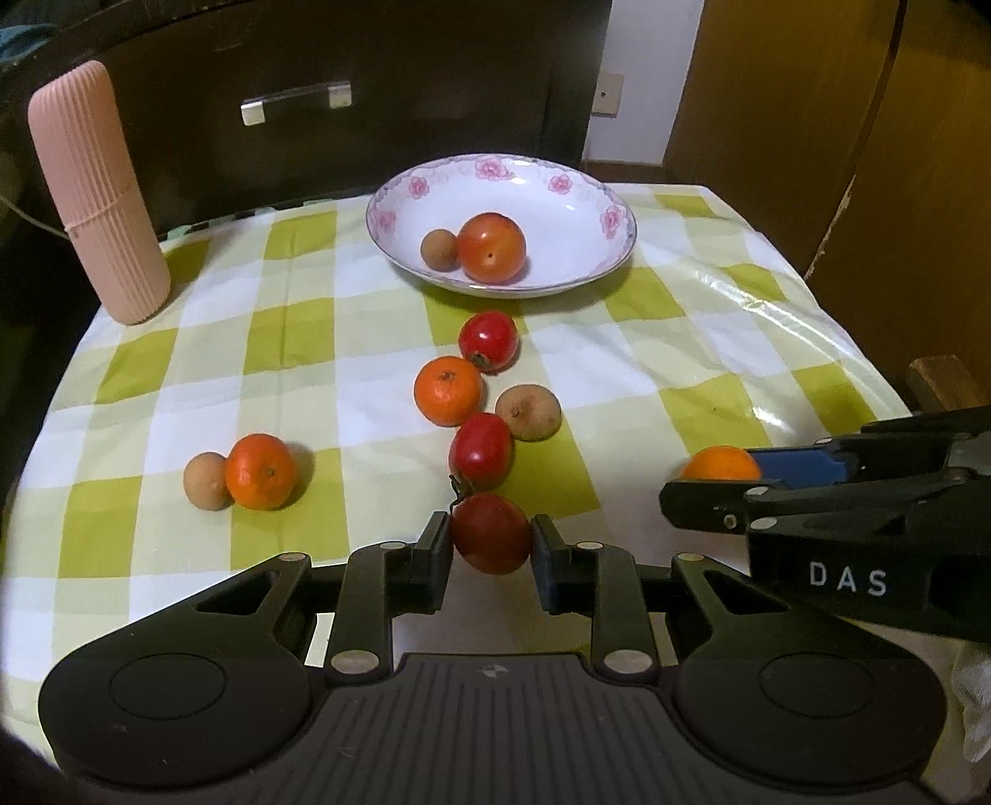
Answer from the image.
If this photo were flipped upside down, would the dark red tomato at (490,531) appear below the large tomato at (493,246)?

no

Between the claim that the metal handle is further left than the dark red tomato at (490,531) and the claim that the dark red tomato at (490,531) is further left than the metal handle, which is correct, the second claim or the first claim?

the first claim

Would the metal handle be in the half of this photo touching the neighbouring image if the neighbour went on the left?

yes

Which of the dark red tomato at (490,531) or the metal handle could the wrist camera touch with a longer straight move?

the metal handle

